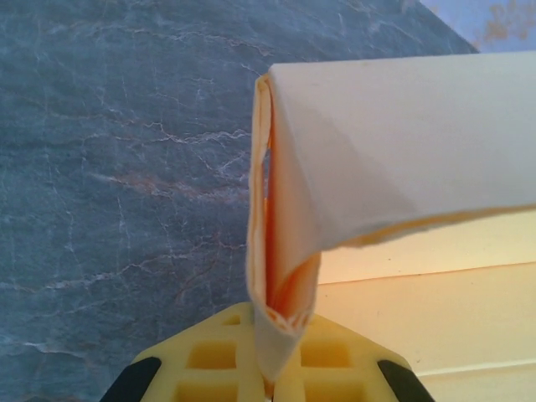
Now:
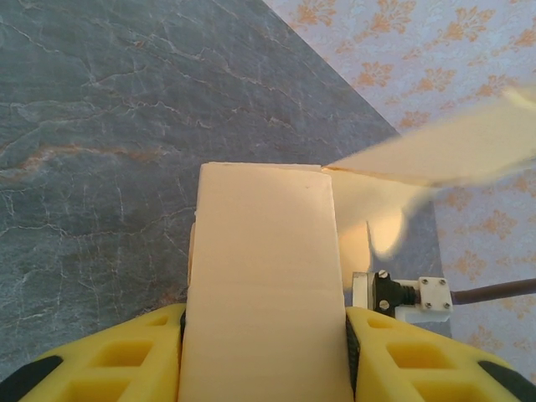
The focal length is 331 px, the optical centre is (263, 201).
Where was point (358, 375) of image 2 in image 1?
on the gripper
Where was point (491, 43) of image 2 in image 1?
out of view
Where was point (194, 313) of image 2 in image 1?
moved
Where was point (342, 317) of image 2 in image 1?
moved
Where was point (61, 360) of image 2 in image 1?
on the gripper
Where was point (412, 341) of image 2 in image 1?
on the gripper
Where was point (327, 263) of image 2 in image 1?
moved
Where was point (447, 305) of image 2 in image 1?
out of view
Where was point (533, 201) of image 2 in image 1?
out of view
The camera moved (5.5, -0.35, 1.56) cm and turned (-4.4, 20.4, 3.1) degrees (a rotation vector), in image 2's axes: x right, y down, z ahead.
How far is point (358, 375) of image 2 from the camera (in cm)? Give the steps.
In image 1: it moves with the camera, so can't triangulate
Depth by eye ≈ 7.4 cm
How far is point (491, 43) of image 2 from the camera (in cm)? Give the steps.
In image 1: out of view, so can't triangulate
Depth by eye ≈ 42.8 cm
